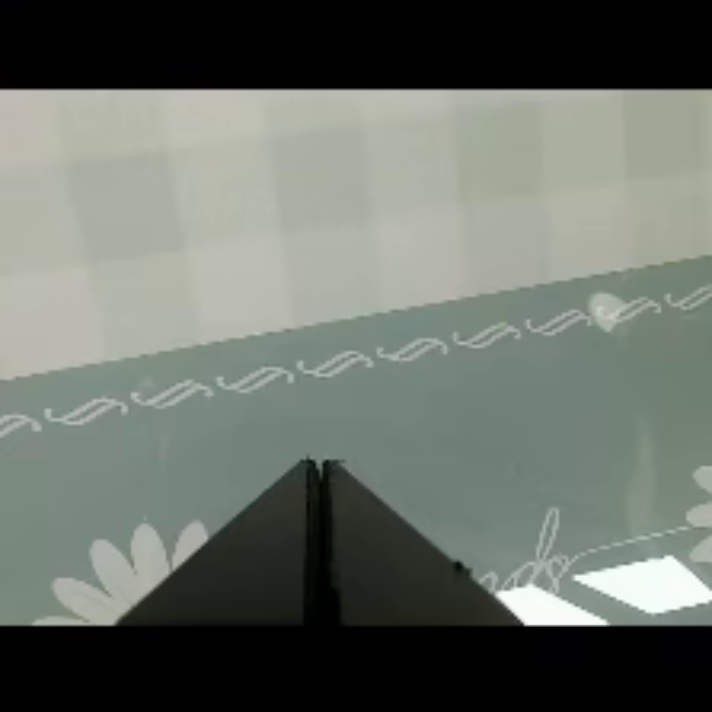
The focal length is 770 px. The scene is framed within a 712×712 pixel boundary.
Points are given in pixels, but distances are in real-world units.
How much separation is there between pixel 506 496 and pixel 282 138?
18.9 centimetres

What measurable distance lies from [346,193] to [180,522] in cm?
15.5

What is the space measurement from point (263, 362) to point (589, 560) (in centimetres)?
18.8

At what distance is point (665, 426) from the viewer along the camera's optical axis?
0.373 meters

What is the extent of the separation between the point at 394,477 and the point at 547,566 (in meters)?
0.092

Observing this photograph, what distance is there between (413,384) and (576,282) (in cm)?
8.8

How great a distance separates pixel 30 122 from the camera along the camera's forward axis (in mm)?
286

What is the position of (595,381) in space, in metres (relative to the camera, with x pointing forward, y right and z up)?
(0.360, 0.111, -0.012)

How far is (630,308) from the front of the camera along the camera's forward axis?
35.8 cm

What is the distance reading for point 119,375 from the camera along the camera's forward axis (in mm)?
308

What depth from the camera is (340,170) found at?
12.44 inches

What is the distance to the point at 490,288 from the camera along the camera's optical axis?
340mm

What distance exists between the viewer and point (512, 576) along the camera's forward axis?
14.40 inches

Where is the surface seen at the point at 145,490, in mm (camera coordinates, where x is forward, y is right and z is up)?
(318, -88, -56)

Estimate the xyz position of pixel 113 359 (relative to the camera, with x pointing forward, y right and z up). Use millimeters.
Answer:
(307, -98, -1)

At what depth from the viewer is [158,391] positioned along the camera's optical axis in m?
0.313

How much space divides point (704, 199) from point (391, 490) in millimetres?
195

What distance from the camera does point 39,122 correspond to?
28.7 centimetres
